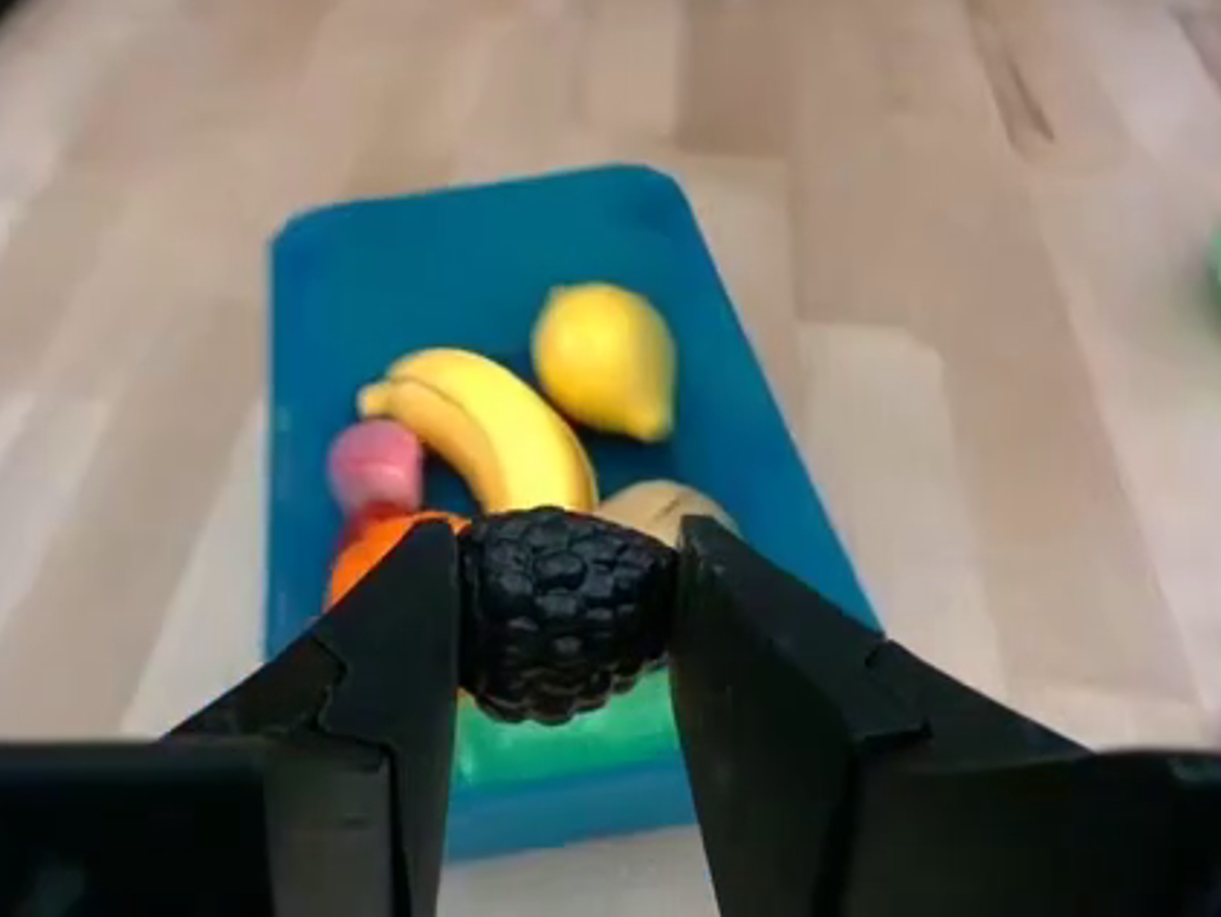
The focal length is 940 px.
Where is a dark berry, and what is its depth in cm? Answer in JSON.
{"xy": [562, 611], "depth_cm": 9.2}
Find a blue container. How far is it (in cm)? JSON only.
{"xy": [418, 267], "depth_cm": 28.9}
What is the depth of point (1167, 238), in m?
0.348
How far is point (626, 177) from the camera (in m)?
0.286
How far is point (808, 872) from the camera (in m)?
0.065
